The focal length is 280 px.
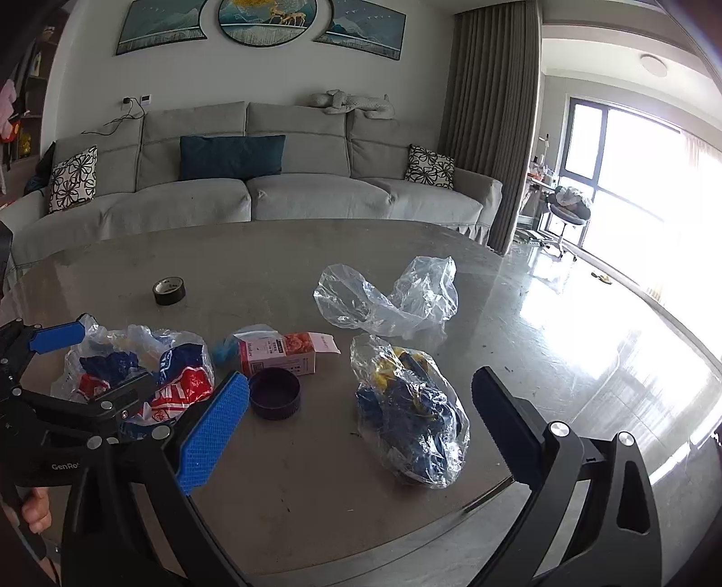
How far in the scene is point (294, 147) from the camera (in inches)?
62.88

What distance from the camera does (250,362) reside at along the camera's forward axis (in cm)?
22.5

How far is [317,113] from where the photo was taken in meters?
1.626

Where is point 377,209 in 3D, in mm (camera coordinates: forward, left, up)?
(1413, -87, 463)

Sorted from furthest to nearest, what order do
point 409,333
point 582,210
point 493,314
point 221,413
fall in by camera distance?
point 582,210, point 493,314, point 409,333, point 221,413

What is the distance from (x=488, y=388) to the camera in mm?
93

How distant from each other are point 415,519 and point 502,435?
131 millimetres

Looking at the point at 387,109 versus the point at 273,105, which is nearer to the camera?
the point at 273,105

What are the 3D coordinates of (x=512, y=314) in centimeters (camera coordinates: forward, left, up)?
(41.0, -25.1, -3.0)

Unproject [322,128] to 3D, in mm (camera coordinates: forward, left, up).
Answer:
(1665, 266, 1178)

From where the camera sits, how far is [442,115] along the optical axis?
2181 mm

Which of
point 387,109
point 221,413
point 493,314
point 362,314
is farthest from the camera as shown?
point 387,109

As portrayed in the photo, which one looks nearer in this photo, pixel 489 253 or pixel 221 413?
pixel 221 413

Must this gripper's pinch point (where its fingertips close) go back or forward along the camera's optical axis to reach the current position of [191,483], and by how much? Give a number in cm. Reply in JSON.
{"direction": "back", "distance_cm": 7.4}

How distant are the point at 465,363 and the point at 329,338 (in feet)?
0.525

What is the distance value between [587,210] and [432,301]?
3256mm

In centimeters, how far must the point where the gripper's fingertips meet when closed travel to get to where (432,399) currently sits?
10.1

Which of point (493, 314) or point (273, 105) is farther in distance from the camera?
point (273, 105)

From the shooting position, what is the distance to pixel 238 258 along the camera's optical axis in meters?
0.457

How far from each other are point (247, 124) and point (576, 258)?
3488 mm

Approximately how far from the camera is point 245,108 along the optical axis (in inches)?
56.26

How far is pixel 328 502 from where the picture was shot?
0.507 feet

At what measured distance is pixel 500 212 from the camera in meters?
1.921

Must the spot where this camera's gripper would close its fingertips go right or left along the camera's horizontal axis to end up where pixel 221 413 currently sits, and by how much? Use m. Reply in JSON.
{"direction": "left", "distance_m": 0.051}

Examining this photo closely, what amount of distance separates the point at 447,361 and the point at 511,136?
2.167 meters

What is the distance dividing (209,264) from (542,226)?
13.102 feet

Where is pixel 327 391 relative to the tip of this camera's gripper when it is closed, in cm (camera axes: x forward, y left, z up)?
(11.6, 3.2, -5.1)
